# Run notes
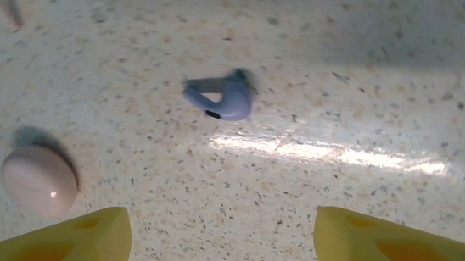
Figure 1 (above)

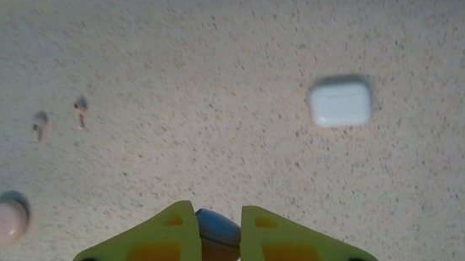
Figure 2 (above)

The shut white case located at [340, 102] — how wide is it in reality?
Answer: 5.8 centimetres.
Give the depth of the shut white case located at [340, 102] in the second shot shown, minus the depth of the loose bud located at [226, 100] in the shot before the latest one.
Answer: 18.3 centimetres.
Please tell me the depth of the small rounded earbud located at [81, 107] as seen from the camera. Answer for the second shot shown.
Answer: 39.4 centimetres.
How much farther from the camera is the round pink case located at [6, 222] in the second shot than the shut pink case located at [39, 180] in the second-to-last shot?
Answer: 18.3 centimetres.
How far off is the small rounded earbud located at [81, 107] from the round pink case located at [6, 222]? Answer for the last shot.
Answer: 15.4 centimetres.
